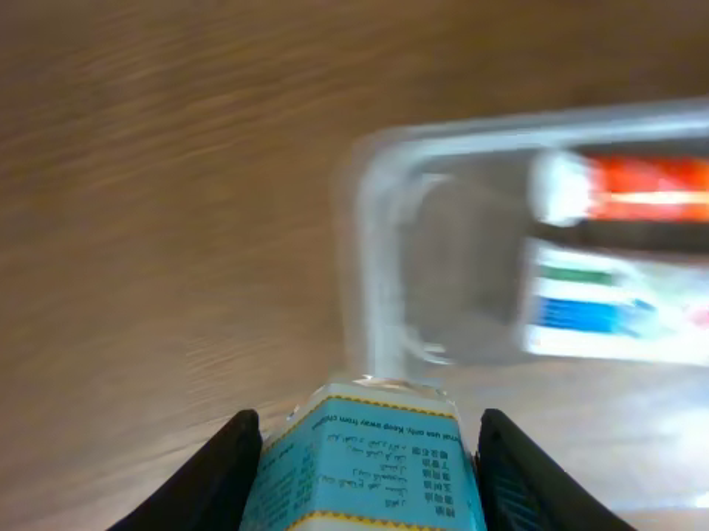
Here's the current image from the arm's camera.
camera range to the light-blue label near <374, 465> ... 72 mm
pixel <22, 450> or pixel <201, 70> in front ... pixel <201, 70>
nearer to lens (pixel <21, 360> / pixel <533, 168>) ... pixel <533, 168>
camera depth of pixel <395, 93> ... 230 mm
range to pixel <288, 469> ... 78 mm
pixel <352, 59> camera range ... 229 mm
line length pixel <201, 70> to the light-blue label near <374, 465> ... 217 mm
